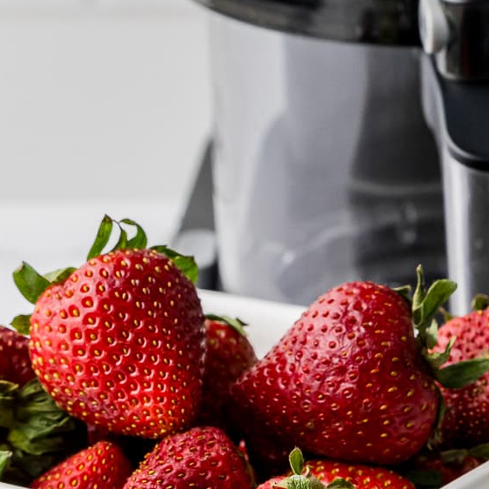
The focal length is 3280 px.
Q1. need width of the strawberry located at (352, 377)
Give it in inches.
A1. Close to 1.7 in.

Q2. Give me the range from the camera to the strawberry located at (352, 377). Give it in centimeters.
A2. Somewhere near 75.0 cm.

